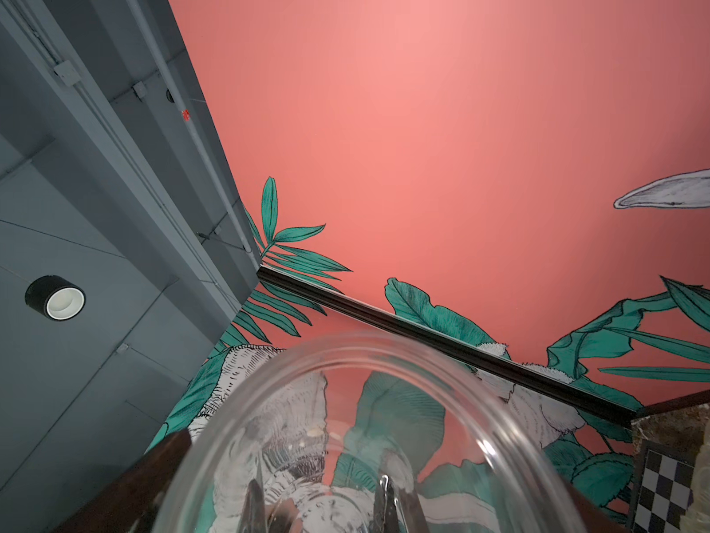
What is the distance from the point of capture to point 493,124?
374mm

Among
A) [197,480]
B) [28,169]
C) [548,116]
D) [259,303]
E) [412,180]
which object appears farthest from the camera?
[28,169]

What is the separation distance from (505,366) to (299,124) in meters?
0.67

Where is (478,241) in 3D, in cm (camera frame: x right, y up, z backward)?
(20.2, 3.7, -50.9)

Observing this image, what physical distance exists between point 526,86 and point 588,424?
27.33 inches

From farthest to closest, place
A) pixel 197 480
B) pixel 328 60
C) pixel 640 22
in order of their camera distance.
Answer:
pixel 328 60 → pixel 640 22 → pixel 197 480

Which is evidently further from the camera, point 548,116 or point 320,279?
point 320,279

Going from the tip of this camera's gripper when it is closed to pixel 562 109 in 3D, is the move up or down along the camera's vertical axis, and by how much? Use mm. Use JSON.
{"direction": "up", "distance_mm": 208}

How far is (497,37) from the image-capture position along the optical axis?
316 millimetres

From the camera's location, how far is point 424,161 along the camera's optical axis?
446 mm

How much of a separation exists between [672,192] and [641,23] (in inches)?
6.79

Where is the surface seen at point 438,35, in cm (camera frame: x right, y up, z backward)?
(8.8, 23.1, -33.4)

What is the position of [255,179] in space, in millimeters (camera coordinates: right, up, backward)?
(-216, 173, -632)

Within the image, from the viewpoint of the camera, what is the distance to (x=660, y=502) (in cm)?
48.1

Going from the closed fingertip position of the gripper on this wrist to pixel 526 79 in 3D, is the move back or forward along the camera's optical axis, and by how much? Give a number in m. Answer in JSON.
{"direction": "forward", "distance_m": 0.236}

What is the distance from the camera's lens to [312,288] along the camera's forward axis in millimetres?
845

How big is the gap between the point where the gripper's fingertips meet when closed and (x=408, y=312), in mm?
674

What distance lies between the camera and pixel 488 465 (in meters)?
0.09

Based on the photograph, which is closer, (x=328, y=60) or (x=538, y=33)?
(x=538, y=33)

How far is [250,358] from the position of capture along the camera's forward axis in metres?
0.76

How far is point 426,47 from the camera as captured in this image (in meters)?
0.35

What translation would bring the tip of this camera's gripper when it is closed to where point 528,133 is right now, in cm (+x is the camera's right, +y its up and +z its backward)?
(20.7, 19.7, -27.2)

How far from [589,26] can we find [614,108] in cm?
7.9

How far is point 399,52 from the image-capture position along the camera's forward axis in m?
0.36

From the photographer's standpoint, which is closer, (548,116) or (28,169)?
(548,116)

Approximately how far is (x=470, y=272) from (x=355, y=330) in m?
0.35

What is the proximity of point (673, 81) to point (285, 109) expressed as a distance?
1.469 feet
